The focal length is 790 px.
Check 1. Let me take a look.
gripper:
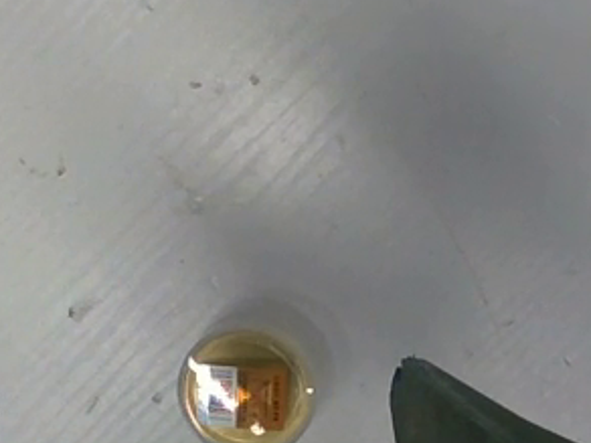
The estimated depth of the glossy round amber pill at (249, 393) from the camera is 21.7 centimetres.
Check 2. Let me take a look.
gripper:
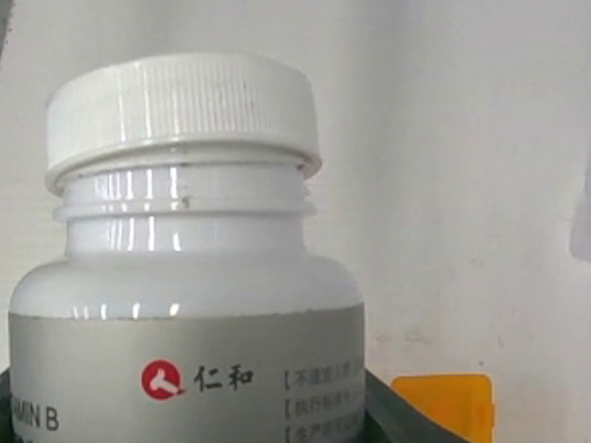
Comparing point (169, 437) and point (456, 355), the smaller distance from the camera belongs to point (169, 437).
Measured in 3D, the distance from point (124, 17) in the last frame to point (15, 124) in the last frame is 7.6 centimetres.
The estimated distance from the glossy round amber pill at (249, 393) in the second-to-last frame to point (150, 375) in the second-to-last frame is 3.6 centimetres.
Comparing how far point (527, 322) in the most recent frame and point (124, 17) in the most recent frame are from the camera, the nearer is point (527, 322) in the most recent frame.
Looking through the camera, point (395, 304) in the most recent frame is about 33.6 centimetres away.
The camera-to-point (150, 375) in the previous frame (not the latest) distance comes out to 23.4 centimetres.
